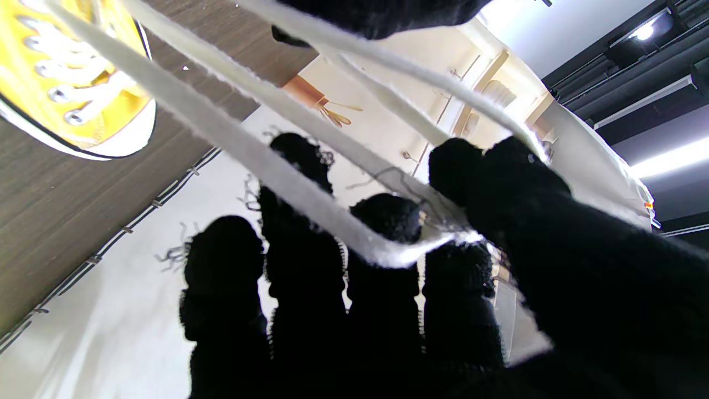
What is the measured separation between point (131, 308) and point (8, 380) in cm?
12.0

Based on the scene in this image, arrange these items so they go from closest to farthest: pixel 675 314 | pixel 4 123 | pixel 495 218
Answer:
1. pixel 675 314
2. pixel 495 218
3. pixel 4 123

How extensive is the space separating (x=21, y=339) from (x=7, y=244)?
6.08 inches

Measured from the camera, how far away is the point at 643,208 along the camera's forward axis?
2.942 ft

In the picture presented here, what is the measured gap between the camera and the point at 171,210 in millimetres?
435

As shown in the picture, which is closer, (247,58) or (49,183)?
(49,183)

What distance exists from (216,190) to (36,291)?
0.229 metres

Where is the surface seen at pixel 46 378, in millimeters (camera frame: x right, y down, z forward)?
(-320, 183, 309)

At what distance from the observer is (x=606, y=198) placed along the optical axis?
88.3 centimetres

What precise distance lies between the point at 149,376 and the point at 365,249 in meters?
0.391

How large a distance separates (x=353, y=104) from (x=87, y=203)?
469 mm

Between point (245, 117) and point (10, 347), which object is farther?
point (245, 117)

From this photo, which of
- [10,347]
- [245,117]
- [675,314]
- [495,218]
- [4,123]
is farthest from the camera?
[245,117]

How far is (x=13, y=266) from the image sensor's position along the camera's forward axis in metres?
0.271

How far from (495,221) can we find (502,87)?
3.081ft

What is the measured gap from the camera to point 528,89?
2.827 ft

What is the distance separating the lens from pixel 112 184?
325 mm

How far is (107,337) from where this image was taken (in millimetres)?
343

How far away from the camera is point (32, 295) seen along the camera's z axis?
323 millimetres

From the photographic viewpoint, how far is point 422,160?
621mm

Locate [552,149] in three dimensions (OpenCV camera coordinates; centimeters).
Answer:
(58.6, -16.1, 87.8)

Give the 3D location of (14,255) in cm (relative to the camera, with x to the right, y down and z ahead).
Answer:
(-30.1, 4.5, 26.3)

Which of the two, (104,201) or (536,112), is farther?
(536,112)
